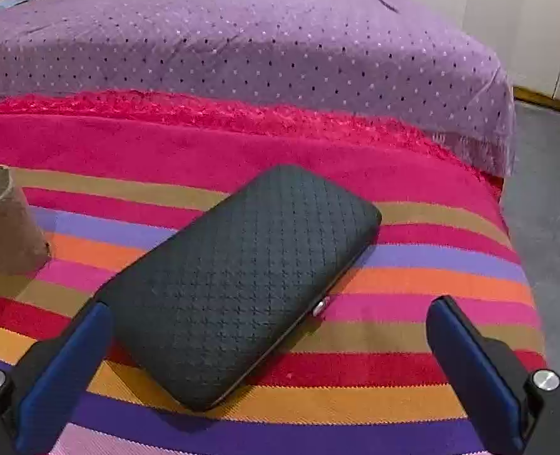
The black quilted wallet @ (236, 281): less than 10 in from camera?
yep

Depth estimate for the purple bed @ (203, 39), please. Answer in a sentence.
The purple bed @ (203, 39) has a depth from the camera of 76.2 cm.

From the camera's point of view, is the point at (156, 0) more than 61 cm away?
yep

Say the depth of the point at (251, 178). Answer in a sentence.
In this image, the depth of the point at (251, 178) is roughly 25.3 cm.

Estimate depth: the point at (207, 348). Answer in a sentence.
In this image, the depth of the point at (207, 348) is roughly 15.4 cm.

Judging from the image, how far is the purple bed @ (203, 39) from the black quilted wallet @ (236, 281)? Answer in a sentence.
The actual distance between the purple bed @ (203, 39) and the black quilted wallet @ (236, 281) is close to 74.1 cm.

